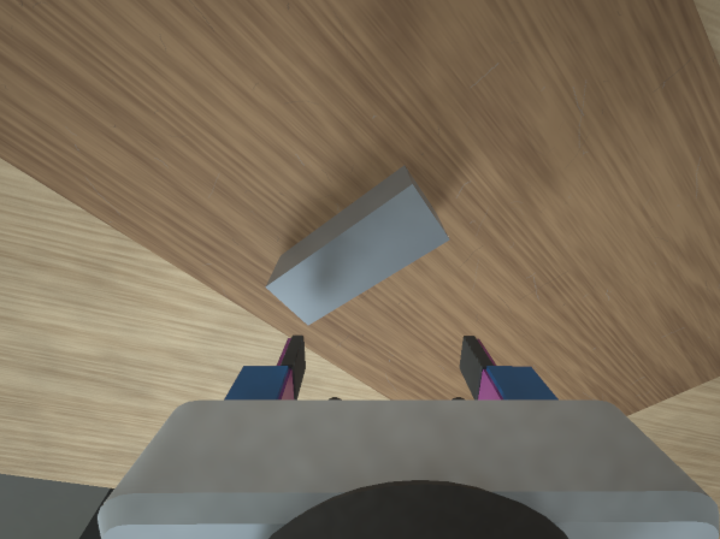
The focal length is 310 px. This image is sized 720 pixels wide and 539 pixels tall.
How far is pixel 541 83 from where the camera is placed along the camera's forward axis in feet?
0.42

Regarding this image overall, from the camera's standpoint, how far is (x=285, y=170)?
0.15 metres

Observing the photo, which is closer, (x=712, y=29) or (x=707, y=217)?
(x=712, y=29)

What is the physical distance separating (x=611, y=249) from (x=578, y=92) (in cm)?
8.5

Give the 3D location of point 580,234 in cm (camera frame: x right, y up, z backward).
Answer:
(11.5, 1.8, -16.2)

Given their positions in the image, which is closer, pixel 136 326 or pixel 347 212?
pixel 347 212

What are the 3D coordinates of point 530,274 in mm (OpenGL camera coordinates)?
(97, -3, -176)

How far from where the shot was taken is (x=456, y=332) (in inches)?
7.85

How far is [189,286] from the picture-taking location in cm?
18.9

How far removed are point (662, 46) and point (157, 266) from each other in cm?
25.4

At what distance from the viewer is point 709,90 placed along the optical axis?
127 millimetres

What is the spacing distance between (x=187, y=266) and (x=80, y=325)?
97 millimetres

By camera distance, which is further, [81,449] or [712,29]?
[81,449]

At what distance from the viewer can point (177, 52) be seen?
4.95 inches

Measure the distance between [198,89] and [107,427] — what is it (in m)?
0.29

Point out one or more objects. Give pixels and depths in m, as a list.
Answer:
- block [358, 248]: 0.135 m

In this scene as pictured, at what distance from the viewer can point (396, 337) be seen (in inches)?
7.98

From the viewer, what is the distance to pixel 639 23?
117mm
